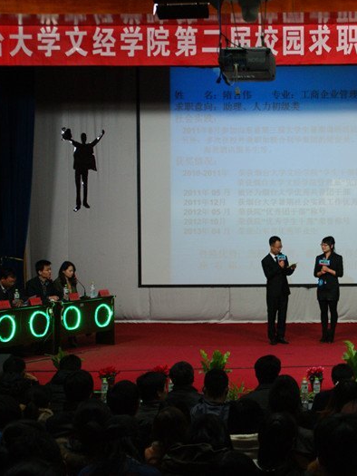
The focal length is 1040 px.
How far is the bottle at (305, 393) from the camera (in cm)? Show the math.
Edges: (304, 377), (305, 408)
Physical size ≈ 28.6 cm
Apparent size = √((305 − 304)² + (408 − 377)²) = 31 px
Distance = focal length × physical size ÷ apparent size = 1040 × 28.6 ÷ 31 = 959.5 cm
